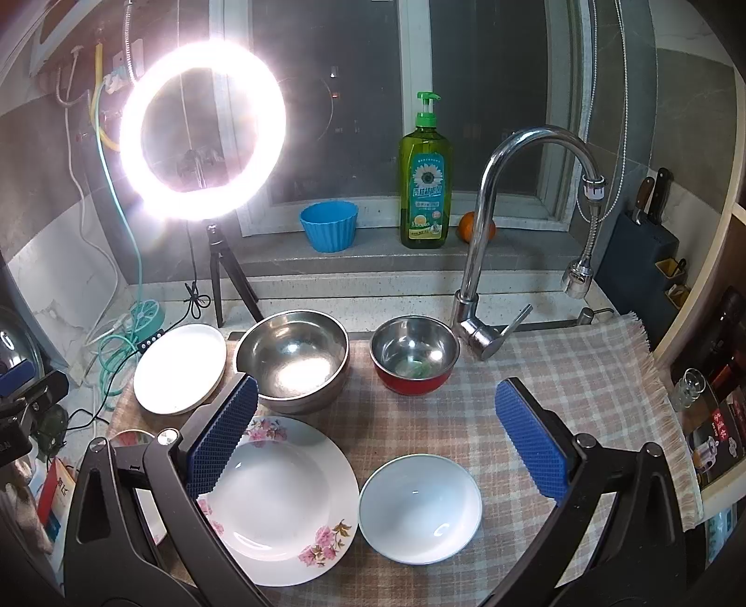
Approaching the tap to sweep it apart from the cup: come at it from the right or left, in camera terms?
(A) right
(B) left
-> B
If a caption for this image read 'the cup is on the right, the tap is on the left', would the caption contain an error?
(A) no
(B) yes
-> B
